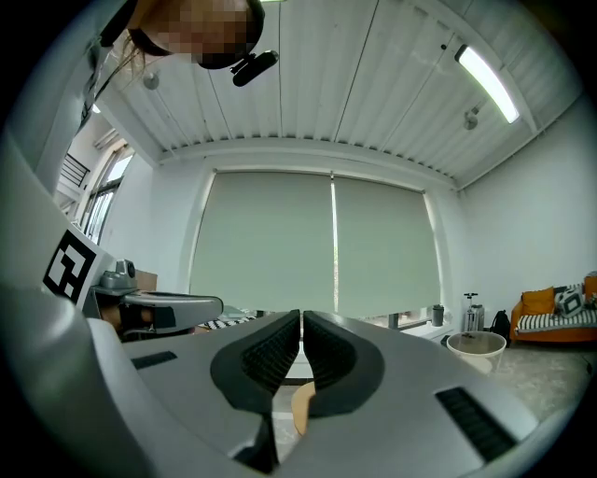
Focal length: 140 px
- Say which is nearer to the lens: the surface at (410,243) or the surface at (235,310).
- the surface at (235,310)
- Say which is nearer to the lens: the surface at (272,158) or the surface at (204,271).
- the surface at (204,271)
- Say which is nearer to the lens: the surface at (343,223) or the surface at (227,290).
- the surface at (227,290)
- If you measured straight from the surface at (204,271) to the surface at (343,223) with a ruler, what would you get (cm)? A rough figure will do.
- about 185 cm
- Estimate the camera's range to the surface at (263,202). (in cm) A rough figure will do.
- about 177 cm
